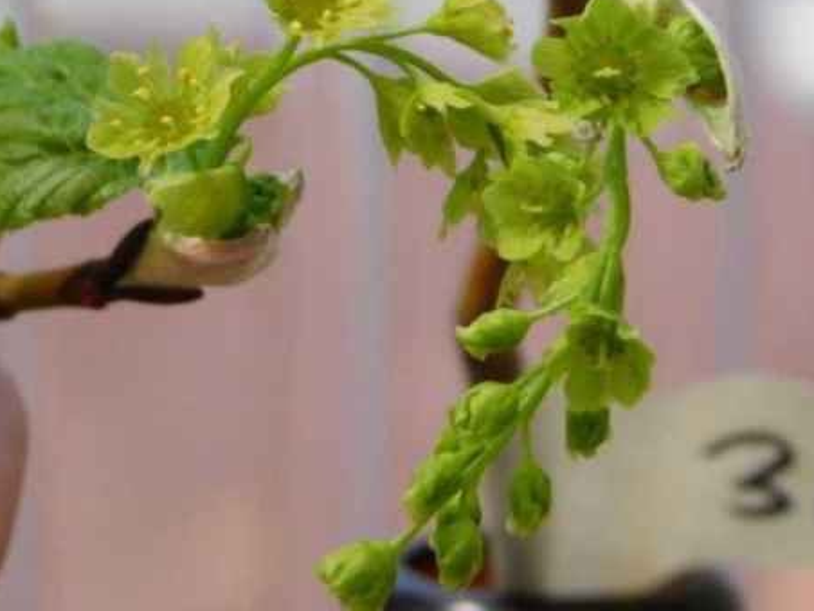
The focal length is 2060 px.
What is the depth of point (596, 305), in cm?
9.9
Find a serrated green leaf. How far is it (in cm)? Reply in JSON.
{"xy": [33, 190], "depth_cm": 12.2}
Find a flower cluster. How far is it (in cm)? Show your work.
Position in the image: (166, 100)
Opposite edges: (89, 146), (263, 54)
Span in the image = √((263 − 89)² + (146 − 54)²) = 197 px
Actual span ≈ 1.1 cm
Distance = focal length × actual span / span in the image = 2060 × 1.1 / 197 = 11.5 cm
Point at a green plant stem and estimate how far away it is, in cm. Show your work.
Position in the image: (305, 60)
Opposite edges: (220, 118), (418, 31)
Span in the image = √((418 − 220)² + (118 − 31)²) = 216 px
Actual span ≈ 1.2 cm
Distance = focal length × actual span / span in the image = 2060 × 1.2 / 216 = 11.4 cm
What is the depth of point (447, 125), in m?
0.112
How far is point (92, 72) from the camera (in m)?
0.133
